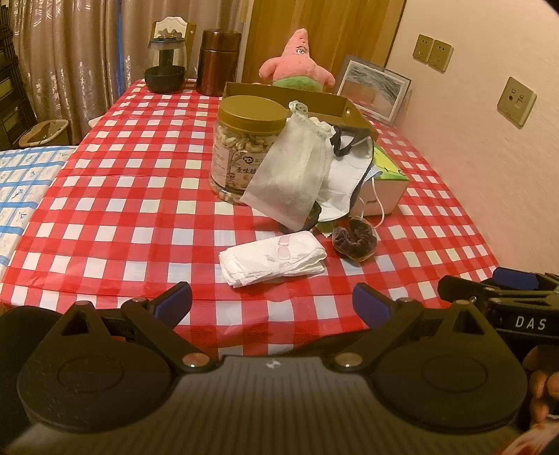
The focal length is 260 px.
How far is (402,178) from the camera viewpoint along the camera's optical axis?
0.358 meters

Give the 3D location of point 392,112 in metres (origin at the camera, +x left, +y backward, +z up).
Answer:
(-0.368, -0.693, 0.335)

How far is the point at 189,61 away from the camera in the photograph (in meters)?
1.029

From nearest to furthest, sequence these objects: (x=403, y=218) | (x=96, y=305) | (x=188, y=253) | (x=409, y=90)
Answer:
(x=96, y=305) → (x=188, y=253) → (x=403, y=218) → (x=409, y=90)

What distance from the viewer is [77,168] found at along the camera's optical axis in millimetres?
368

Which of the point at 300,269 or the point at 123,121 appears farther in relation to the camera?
the point at 123,121

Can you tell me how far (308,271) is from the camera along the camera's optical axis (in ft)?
0.984

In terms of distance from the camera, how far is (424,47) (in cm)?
55.6

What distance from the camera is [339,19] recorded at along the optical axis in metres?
0.644

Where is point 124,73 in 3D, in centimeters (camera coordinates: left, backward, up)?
(98.1, -131.7, 98.1)

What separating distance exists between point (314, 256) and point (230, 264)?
9.8 cm

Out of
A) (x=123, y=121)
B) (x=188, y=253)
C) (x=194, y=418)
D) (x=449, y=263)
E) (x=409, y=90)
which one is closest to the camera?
(x=194, y=418)

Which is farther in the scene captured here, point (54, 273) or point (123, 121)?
point (123, 121)

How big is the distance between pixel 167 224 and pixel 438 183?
60.0 centimetres

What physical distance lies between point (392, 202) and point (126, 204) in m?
0.411

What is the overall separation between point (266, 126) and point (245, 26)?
627 mm

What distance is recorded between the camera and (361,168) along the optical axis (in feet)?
1.109

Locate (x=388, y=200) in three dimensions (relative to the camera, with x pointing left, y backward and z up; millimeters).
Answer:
(-183, -384, 35)

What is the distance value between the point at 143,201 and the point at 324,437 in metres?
0.377

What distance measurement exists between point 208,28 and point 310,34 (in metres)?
0.933

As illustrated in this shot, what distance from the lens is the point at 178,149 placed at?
0.453m

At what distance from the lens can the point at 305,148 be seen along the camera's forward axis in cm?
33.3

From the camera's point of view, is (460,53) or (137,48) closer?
(460,53)
